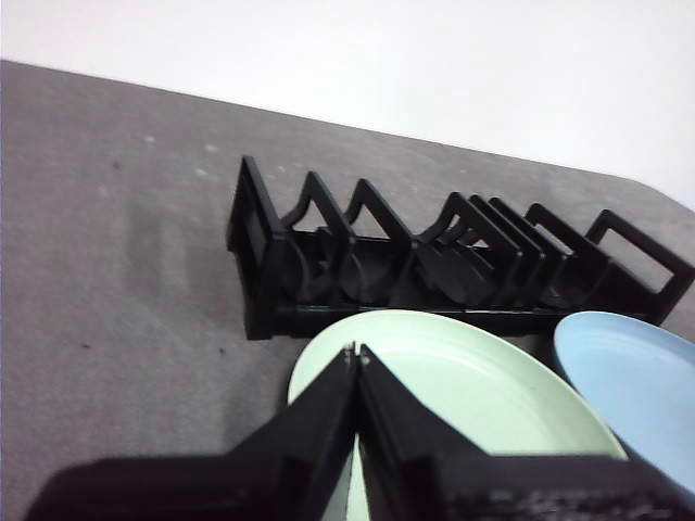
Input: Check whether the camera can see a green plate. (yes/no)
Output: Yes
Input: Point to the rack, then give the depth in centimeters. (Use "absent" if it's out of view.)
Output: (434, 262), 44.2 centimeters
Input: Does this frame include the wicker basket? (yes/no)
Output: No
